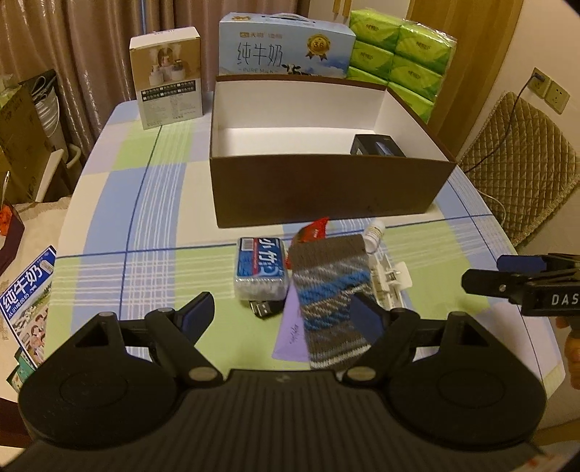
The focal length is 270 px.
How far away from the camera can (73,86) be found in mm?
958

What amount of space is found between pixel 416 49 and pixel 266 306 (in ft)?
2.073

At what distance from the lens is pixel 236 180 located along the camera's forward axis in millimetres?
298

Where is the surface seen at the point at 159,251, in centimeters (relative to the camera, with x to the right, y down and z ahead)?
(-16.4, 2.7, 33.3)

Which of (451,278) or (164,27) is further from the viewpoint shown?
(164,27)

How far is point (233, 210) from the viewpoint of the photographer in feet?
1.107

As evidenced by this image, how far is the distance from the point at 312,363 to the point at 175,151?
16.27 inches

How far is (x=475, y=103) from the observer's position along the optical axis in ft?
2.511

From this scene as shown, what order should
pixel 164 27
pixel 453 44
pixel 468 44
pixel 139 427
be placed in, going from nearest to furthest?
1. pixel 139 427
2. pixel 453 44
3. pixel 468 44
4. pixel 164 27

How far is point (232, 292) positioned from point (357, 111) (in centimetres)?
43.7

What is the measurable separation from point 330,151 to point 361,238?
254 millimetres

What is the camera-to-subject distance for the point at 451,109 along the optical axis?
778 millimetres

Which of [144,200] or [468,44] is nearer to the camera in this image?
[144,200]

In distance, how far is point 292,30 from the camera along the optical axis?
0.423 metres

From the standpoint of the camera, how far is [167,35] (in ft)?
1.258

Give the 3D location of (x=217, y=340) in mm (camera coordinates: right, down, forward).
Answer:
(-71, 120, 275)

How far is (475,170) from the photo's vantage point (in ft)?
2.725

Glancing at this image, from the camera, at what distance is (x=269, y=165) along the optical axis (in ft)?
0.942

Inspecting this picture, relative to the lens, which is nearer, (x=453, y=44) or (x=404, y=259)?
(x=404, y=259)

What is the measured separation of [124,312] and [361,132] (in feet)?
1.814

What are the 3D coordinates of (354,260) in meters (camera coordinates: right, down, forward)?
(0.075, 0.030, 0.275)

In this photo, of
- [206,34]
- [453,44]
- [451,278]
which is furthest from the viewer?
[206,34]

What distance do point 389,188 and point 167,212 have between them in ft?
1.046
